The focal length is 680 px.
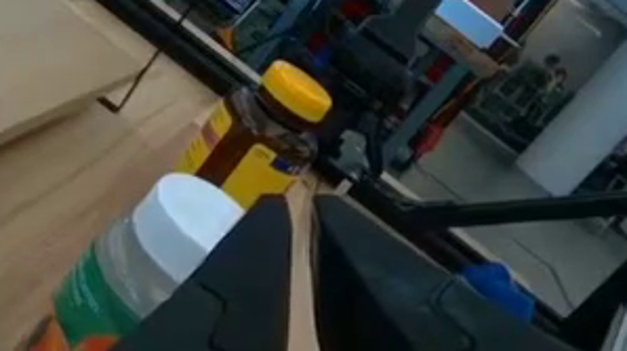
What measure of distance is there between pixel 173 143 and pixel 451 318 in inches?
20.86

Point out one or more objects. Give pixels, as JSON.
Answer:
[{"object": "larger white bottle", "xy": [167, 257]}]

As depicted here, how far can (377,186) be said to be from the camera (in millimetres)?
804

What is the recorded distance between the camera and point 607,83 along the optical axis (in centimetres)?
501.1

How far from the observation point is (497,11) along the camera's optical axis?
286.4cm

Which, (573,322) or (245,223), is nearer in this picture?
(245,223)

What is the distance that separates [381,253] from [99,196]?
38.4 centimetres

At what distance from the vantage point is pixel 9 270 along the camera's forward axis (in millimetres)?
333

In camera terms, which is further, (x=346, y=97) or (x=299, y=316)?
(x=346, y=97)

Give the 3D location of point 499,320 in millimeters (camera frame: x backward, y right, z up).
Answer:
(-70, 18, -14)

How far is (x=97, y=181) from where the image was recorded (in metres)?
0.453

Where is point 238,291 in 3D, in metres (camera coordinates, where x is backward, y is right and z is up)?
(-0.073, -0.008, -0.012)

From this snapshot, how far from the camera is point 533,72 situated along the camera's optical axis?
16.396 feet

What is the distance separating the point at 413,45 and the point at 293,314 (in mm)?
370

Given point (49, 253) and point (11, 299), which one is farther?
point (49, 253)

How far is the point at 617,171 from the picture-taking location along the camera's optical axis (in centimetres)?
507.6

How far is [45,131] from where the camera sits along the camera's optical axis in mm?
454

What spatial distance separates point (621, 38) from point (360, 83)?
15.573ft
